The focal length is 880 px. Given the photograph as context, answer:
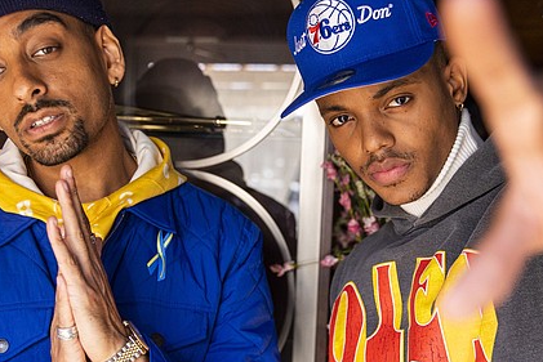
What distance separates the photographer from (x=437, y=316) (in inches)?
55.0

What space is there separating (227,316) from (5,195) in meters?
0.49

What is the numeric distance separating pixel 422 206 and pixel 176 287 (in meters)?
0.52

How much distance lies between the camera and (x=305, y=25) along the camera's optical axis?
1.63 meters

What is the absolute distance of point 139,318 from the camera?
5.56 ft

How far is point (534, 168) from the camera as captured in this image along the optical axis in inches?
21.2

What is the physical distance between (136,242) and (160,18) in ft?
3.09

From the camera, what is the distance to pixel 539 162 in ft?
1.76

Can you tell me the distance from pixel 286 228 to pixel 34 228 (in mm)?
872

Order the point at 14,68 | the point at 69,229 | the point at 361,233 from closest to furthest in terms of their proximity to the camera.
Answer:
the point at 69,229, the point at 14,68, the point at 361,233

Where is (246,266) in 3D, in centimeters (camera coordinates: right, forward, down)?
(-5, 181, 18)

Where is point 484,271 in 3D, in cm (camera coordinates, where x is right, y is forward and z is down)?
(13, 53, 5)

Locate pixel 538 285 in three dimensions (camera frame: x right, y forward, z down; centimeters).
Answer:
(39, 128, 15)

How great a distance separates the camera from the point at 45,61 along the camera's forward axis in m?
1.66

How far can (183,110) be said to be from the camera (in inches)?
96.6

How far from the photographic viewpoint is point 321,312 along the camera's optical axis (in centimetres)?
238

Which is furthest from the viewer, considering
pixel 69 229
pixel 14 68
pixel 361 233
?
pixel 361 233

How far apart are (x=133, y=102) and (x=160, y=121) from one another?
10 centimetres

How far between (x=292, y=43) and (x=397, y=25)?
23cm

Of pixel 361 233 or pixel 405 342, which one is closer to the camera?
pixel 405 342

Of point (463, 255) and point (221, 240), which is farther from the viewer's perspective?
point (221, 240)

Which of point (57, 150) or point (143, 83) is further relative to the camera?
point (143, 83)

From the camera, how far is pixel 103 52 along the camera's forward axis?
5.86ft
